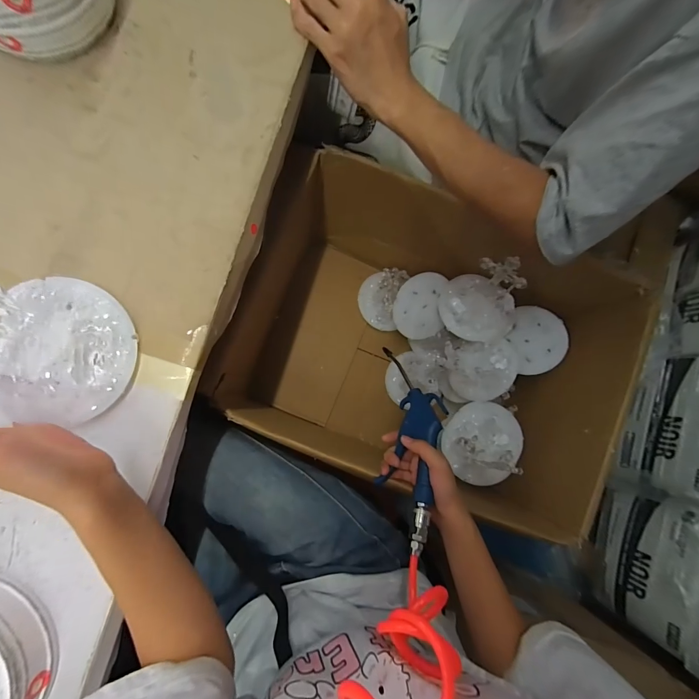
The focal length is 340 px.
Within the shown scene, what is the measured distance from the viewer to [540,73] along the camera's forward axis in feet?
1.56

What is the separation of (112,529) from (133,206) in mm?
283

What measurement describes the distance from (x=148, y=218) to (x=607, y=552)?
1.39 metres

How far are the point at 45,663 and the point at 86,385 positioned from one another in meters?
0.24

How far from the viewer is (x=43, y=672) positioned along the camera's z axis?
25.5 cm

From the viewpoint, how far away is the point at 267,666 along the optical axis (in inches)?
14.66

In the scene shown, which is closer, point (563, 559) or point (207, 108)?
point (207, 108)

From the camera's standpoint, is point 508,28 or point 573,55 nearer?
point 573,55

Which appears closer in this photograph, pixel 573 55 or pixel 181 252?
pixel 181 252

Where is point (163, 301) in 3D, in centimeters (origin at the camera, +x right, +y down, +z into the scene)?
(-17.6, -4.4, 31.3)

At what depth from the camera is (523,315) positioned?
69.8cm

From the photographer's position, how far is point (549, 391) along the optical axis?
672 mm

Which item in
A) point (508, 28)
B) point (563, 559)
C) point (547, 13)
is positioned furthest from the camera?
point (563, 559)

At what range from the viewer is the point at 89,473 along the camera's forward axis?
223 mm

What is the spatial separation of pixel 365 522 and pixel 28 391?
0.41 meters

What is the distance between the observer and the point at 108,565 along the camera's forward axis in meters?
0.24

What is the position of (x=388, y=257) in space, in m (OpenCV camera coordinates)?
(0.076, -0.188, 0.735)

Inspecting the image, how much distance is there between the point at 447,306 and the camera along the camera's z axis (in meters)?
0.67

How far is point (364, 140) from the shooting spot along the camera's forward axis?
59.9cm

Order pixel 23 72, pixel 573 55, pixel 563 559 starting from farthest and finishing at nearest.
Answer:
pixel 563 559 → pixel 573 55 → pixel 23 72

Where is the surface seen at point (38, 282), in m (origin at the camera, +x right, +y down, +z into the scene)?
(-0.276, -0.058, 0.289)

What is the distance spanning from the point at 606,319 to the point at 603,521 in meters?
0.80

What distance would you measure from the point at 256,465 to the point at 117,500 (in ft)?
0.70
